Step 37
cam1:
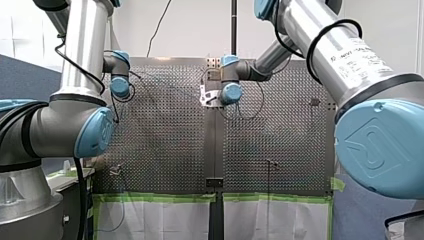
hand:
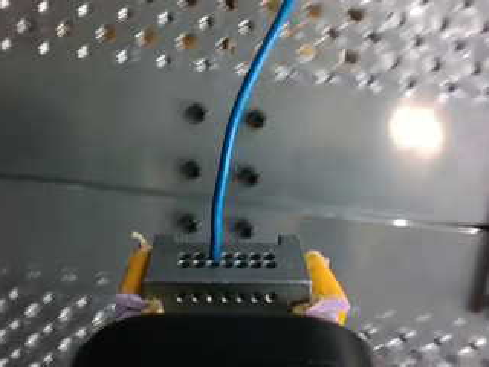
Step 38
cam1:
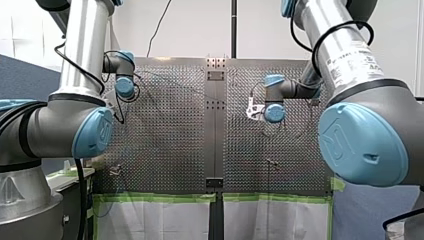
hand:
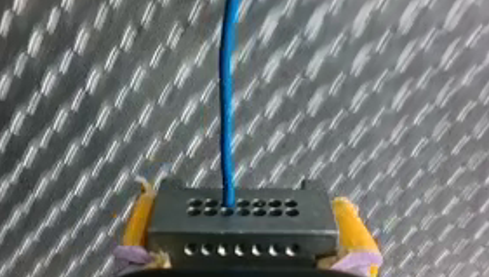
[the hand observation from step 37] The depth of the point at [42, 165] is 10 inches.
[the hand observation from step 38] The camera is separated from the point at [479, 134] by 10 inches.
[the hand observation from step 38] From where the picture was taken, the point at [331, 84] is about 9 inches away.
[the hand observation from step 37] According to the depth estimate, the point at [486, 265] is 10 inches from the camera.
